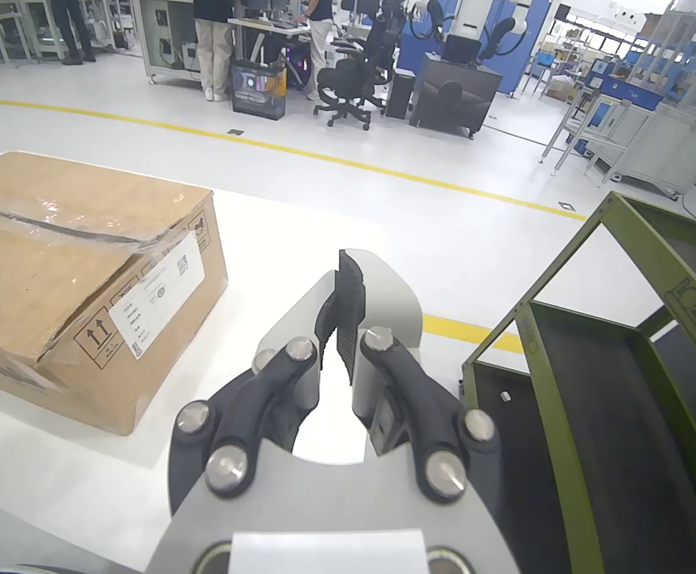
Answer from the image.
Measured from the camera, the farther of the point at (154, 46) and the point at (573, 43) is the point at (573, 43).
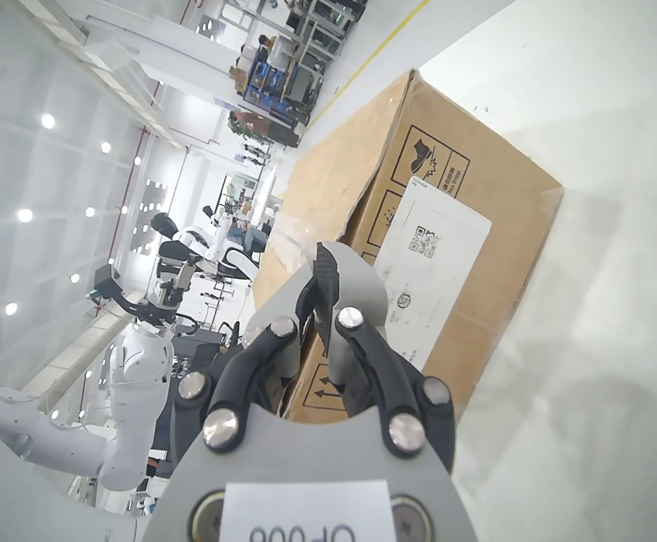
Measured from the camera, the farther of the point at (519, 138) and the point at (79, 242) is the point at (79, 242).
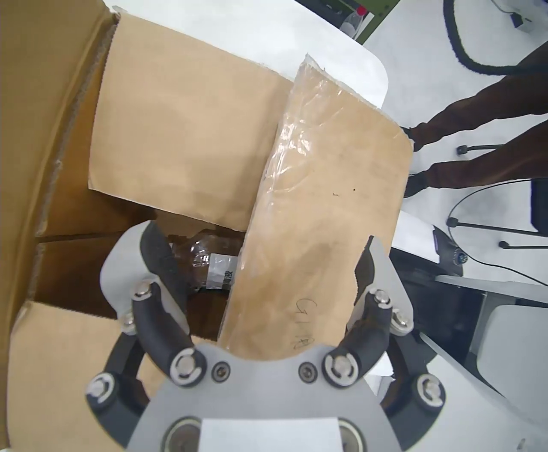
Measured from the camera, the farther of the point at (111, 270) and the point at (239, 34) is the point at (239, 34).
